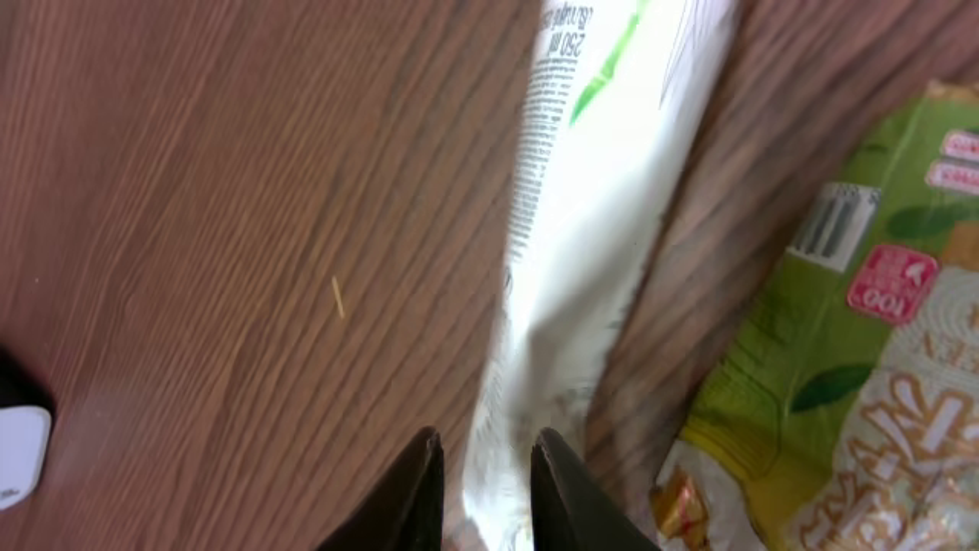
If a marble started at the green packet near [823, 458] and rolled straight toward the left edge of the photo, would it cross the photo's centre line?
Yes.

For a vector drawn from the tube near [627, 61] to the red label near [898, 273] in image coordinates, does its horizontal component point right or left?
Right.

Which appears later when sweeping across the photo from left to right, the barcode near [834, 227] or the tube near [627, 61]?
The barcode.

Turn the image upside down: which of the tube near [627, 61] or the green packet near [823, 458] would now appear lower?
The tube.

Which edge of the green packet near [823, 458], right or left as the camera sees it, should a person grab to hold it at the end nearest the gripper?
Left.

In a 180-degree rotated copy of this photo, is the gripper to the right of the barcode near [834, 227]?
Yes.

